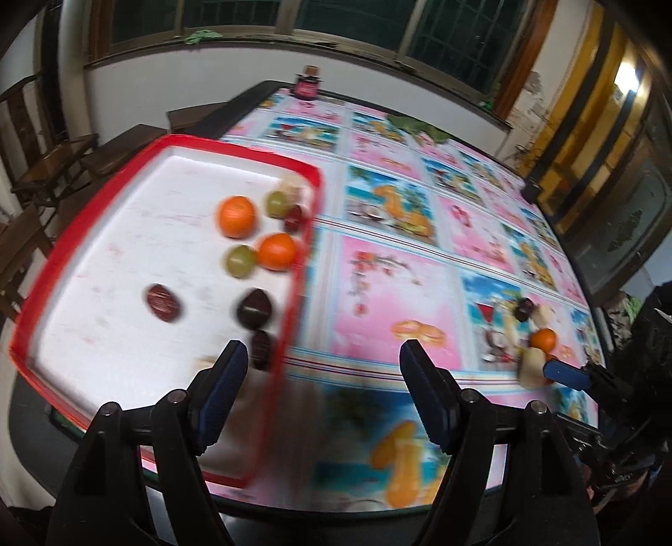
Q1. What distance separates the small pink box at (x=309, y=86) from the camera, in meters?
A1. approx. 0.497 meters

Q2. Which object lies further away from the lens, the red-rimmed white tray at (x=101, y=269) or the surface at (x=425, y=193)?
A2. the surface at (x=425, y=193)

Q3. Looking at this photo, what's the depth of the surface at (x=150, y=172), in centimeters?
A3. approx. 23.6 centimeters

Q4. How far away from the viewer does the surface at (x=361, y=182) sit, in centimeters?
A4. approx. 33.4 centimeters

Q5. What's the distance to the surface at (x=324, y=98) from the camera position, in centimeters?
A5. approx. 57.0 centimeters

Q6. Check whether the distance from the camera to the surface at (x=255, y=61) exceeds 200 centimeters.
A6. no

